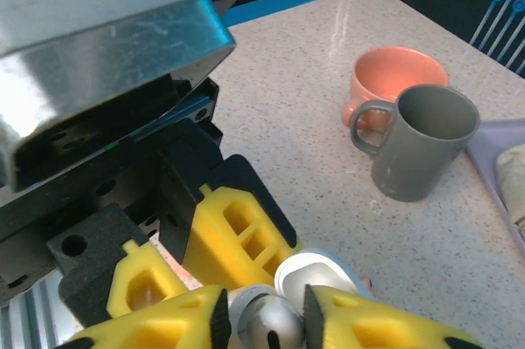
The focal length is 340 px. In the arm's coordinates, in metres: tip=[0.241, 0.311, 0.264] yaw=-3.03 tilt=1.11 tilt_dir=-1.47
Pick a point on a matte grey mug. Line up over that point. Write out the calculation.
Matte grey mug: at (435, 119)
Spot straight below the gripper: (265, 303)
Gap right in the picture ≈ 0.189 m
Gap up in the picture ≈ 0.241 m
Picture right, in the arm's axes = (cos(yaw), sin(yaw)) = (cos(-3.03), sin(-3.03)) = (-0.994, -0.111)
Picture up, in the arm's axes = (-sin(yaw), cos(yaw)) = (0.111, -0.994)
Move = gap right × picture right + gap up × picture up = 0.189 × (-0.994, -0.111) + 0.241 × (0.111, -0.994) = (-0.161, -0.261) m
Target = tip + move = (0.241, 0.311) + (-0.161, -0.261) = (0.080, 0.050) m
Length of the move = √((-0.161)² + (-0.261)²) = 0.307 m
Lined up already (within 0.02 m)? 0.307 ≥ 0.02, so no
